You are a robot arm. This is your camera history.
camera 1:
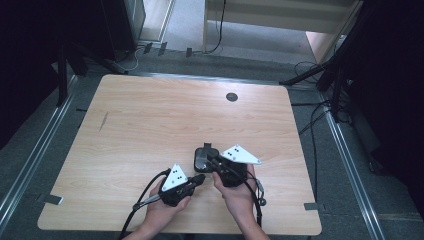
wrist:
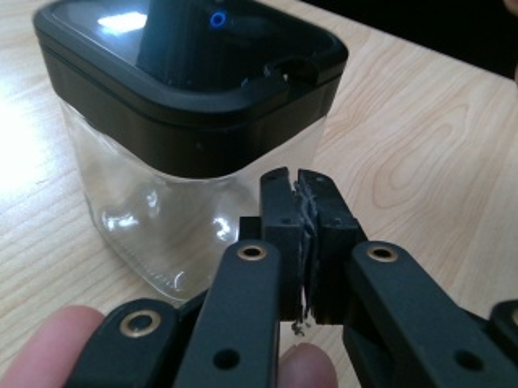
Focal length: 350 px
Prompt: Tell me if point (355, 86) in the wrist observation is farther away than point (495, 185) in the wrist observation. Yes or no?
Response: Yes.

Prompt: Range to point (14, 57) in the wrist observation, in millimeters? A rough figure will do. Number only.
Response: 244

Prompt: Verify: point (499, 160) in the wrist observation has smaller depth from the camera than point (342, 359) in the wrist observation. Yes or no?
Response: No.

